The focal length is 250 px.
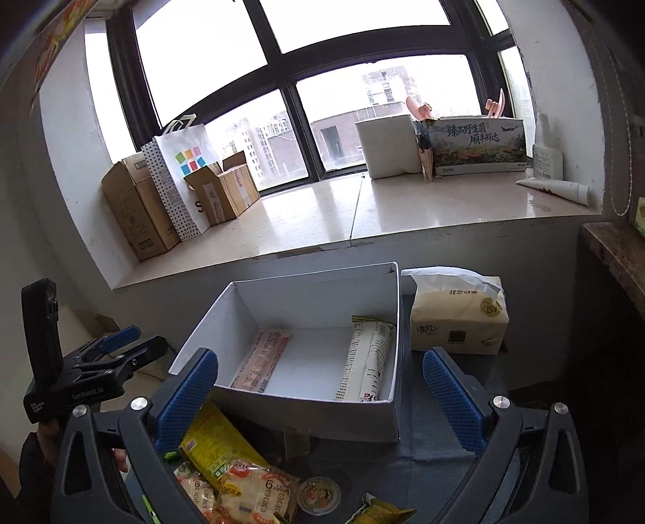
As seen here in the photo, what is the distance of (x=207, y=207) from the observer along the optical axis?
0.790 metres

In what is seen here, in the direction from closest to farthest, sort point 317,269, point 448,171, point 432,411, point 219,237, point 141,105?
1. point 432,411
2. point 317,269
3. point 448,171
4. point 219,237
5. point 141,105

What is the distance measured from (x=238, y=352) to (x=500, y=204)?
1.844ft

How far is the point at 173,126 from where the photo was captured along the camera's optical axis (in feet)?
2.186

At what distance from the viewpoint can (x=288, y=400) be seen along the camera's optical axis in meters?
0.208

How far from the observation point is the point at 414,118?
23.98 inches

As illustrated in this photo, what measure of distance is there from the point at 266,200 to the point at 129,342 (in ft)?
2.447

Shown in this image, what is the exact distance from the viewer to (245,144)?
2.896 feet

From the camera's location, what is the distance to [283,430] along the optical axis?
285mm

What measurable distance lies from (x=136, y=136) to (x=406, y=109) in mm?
1196

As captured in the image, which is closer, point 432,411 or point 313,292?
point 432,411

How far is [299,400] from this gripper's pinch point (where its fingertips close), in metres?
0.104

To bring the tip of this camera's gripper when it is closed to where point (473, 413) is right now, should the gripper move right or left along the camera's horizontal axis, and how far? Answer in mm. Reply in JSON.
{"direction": "right", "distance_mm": 50}

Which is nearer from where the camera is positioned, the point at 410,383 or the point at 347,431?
the point at 347,431

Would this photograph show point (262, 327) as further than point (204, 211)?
No

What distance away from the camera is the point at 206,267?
0.517 m

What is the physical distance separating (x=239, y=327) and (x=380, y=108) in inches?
32.89

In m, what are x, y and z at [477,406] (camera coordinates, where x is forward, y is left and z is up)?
(0.062, -0.053, -0.042)

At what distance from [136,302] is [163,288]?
0.228m

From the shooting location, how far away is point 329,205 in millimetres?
592

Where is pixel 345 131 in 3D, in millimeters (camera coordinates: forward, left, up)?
(793, -102, 541)

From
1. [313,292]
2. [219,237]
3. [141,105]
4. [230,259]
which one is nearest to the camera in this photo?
[313,292]

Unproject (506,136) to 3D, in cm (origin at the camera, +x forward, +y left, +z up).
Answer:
(43.3, -50.2, 38.1)

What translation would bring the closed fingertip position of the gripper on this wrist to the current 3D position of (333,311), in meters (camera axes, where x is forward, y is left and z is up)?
(0.275, -0.025, -0.017)

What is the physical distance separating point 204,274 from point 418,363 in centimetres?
47.3

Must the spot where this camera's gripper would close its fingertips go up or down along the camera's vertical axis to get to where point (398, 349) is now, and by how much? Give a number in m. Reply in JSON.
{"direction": "down", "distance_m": 0.031}

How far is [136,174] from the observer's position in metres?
0.626
